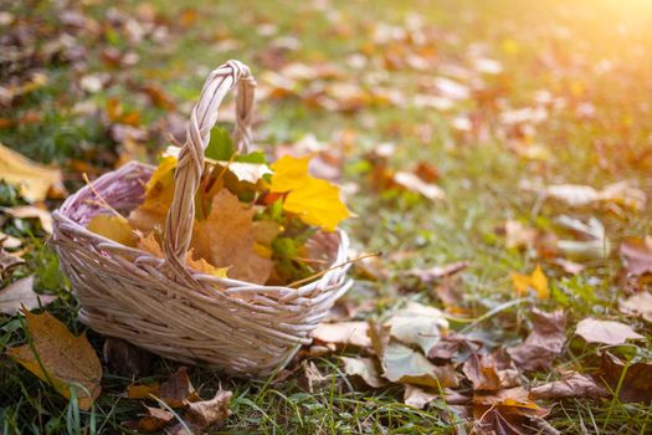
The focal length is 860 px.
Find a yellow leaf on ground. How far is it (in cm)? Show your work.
Position in the image: (60, 358)
Opposite edges: (22, 312), (97, 395)
Apparent size = sqrt((97 - 22)**2 + (395 - 312)**2) = 112 px
True size ~ 12.1 cm
Distance = focal length * true size / apparent size = 860 * 12.1 / 112 = 92.9 cm
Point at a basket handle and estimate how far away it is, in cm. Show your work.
Position in the image: (198, 147)
Opposite edges: (165, 256), (240, 62)
Apparent size = sqrt((240 - 165)**2 + (256 - 62)**2) = 208 px
True size ~ 21.0 cm
Distance = focal length * true size / apparent size = 860 * 21.0 / 208 = 86.8 cm
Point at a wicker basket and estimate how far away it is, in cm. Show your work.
Position in the image: (176, 287)
Opposite edges: (107, 175), (281, 364)
Apparent size = sqrt((281 - 107)**2 + (364 - 175)**2) = 257 px
True size ~ 27.5 cm
Distance = focal length * true size / apparent size = 860 * 27.5 / 257 = 92.0 cm
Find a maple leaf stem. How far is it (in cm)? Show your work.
Position in the image: (333, 267)
Opposite edges: (288, 286), (380, 252)
Apparent size = sqrt((380 - 288)**2 + (286 - 252)**2) = 98 px
True size ~ 10.9 cm
Distance = focal length * true size / apparent size = 860 * 10.9 / 98 = 95.7 cm
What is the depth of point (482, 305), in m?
1.222
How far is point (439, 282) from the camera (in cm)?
126.5
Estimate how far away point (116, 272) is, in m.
0.897
